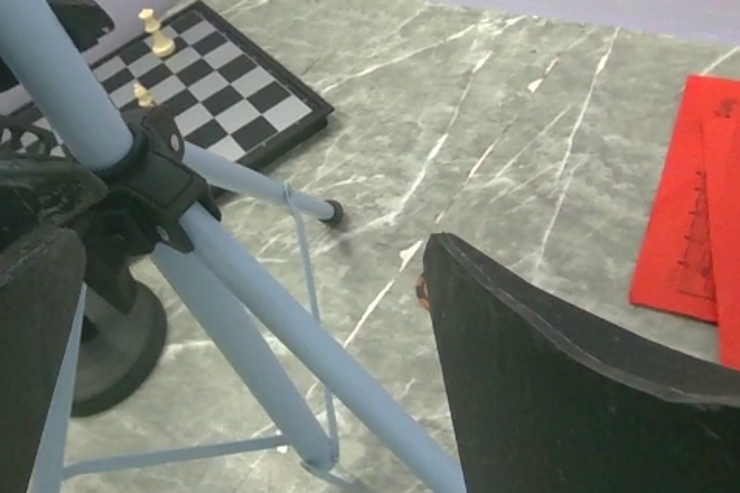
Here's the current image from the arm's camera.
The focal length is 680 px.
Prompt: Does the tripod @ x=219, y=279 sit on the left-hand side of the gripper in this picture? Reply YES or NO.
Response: YES

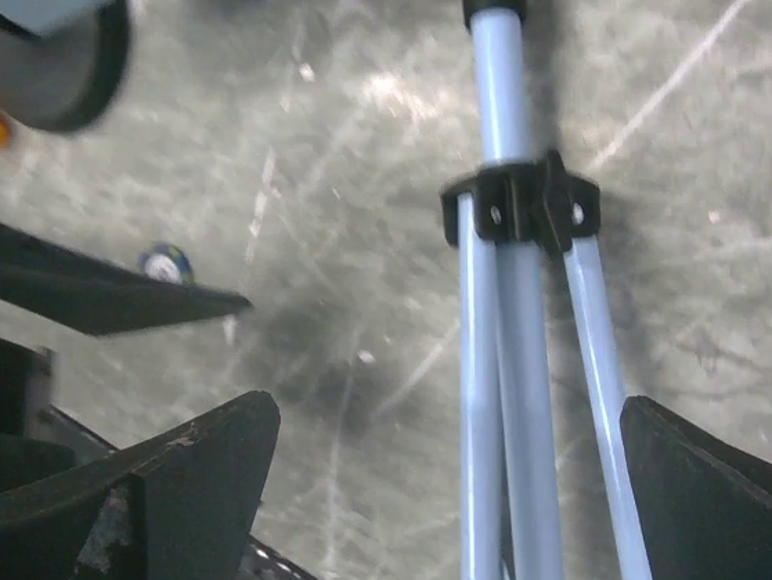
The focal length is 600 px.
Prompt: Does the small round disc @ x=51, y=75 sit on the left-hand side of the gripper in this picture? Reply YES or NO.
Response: YES

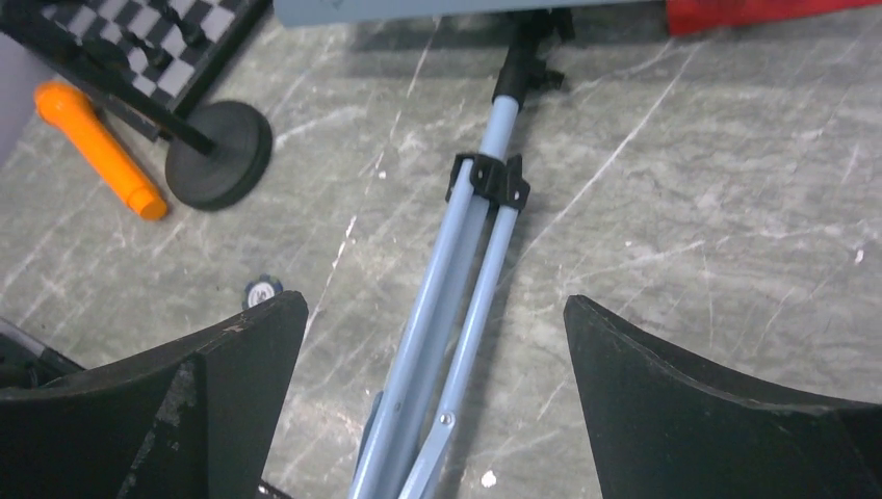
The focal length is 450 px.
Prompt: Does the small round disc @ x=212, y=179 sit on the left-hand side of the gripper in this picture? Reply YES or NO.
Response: YES

